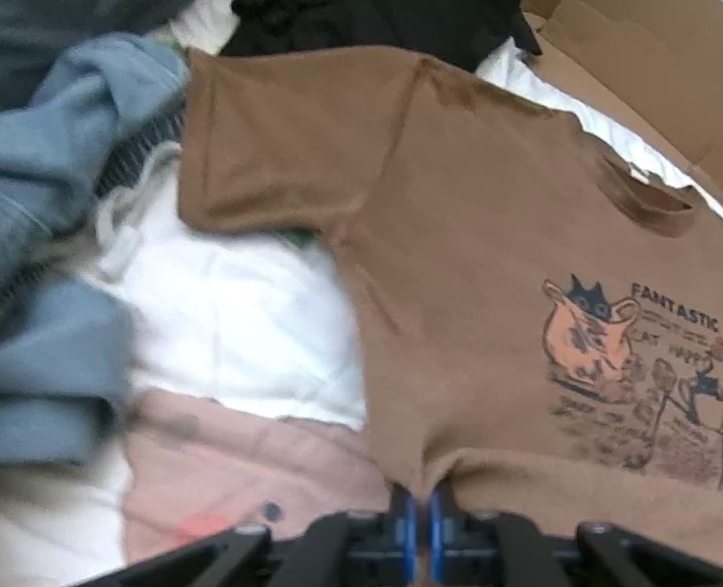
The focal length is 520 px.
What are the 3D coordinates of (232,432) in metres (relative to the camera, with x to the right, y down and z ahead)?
(-0.079, 0.081, 0.295)

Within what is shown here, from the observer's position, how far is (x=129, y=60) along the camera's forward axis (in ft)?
1.019

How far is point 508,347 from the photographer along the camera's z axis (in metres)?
0.338

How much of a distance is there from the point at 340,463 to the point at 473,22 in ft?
1.320

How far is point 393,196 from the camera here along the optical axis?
0.367m

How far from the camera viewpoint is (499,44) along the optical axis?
0.437 m

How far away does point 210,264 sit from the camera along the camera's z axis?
1.114ft

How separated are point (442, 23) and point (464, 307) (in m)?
0.277

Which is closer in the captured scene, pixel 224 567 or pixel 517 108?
pixel 224 567

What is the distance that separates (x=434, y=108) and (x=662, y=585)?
38.9 centimetres

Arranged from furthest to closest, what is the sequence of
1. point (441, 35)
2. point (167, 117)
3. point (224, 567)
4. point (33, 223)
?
point (441, 35) → point (167, 117) → point (33, 223) → point (224, 567)

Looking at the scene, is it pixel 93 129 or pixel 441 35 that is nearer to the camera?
pixel 93 129

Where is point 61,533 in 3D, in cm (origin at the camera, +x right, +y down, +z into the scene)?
(-17.6, 12.9, 23.5)

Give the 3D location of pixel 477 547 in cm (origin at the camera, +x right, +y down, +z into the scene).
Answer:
(2.2, 4.8, 8.8)

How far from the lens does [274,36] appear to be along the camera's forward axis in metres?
0.418

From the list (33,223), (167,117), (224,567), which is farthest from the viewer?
(167,117)

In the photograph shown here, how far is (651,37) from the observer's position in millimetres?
532

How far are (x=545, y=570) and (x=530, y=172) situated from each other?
390mm

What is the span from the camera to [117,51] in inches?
12.19

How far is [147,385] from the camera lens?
0.978ft

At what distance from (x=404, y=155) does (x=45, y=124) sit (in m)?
0.256

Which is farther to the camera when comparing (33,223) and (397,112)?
(397,112)

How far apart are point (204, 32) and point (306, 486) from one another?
1.309ft
